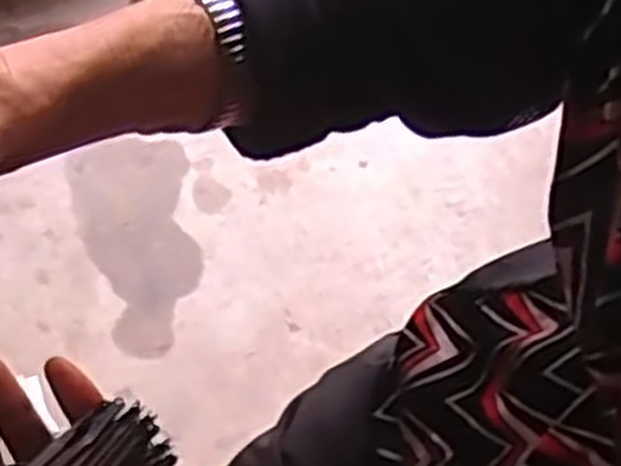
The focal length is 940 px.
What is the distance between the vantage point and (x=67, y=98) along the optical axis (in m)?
0.313

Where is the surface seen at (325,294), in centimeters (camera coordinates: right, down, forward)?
(1.8, 8.0, 122.9)

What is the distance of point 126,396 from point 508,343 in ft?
2.442

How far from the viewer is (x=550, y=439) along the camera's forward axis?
386 mm

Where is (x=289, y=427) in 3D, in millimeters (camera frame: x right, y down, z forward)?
(-12, 108, 526)

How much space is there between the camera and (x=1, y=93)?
293mm

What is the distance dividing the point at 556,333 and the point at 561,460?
6.3 cm

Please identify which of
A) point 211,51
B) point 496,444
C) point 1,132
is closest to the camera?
point 1,132

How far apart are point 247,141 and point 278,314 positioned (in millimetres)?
789

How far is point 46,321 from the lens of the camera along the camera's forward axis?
3.831ft

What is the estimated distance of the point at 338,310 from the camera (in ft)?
3.979

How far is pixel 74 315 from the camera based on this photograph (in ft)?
3.881

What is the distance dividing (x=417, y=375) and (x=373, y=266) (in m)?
0.773

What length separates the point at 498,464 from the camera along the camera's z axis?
42.0cm

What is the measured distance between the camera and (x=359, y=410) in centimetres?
50.5

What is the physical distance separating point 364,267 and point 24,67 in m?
0.970

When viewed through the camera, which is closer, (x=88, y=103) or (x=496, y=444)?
(x=88, y=103)

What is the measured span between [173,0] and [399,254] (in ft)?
3.038

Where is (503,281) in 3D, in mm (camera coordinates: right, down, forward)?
(95, 24, 484)

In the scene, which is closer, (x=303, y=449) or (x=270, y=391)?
(x=303, y=449)

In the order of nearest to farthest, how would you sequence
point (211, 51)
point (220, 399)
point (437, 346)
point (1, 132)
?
point (1, 132) → point (211, 51) → point (437, 346) → point (220, 399)

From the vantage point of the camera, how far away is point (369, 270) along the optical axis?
1.250 meters

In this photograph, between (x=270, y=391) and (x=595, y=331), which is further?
(x=270, y=391)
